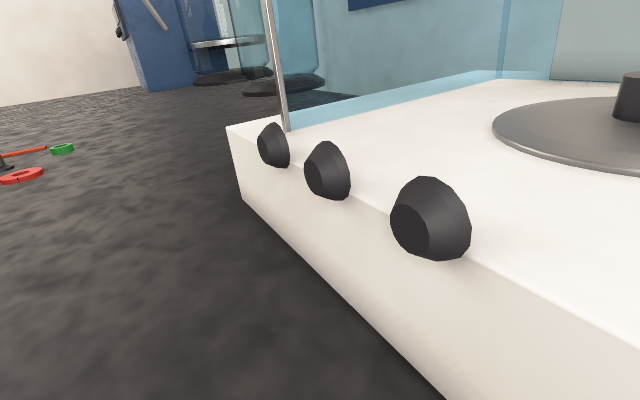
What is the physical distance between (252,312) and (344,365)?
0.10 metres

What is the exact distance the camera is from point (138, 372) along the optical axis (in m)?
0.24

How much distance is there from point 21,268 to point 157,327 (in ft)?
0.79

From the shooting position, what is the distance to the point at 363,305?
0.852 feet

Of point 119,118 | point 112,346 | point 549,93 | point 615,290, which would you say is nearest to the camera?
point 615,290

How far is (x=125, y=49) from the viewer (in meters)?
3.13

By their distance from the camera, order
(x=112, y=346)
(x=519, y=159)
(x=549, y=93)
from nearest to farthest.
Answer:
(x=519, y=159) < (x=112, y=346) < (x=549, y=93)

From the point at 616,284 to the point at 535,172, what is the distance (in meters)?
0.11

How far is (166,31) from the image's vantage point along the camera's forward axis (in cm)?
207.8

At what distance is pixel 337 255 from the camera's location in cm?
27.2

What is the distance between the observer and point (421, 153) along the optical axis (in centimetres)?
27.6

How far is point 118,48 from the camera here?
10.181 ft

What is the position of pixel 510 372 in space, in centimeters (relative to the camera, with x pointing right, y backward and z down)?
(8.6, -15.2, 7.8)

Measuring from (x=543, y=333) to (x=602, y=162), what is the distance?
14.2 cm

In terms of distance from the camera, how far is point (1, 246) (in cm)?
45.0

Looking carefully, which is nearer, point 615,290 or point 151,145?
point 615,290

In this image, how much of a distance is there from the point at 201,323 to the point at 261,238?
13.0 cm

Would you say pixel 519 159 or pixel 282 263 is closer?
pixel 519 159

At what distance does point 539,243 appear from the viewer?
15.3 cm

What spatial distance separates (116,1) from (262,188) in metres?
2.28

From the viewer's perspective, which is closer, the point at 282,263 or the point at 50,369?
the point at 50,369

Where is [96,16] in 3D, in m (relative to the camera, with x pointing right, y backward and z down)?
(-1.968, -2.950, -1.615)

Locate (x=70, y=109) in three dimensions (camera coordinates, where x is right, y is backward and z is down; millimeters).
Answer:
(-1336, -1794, -484)
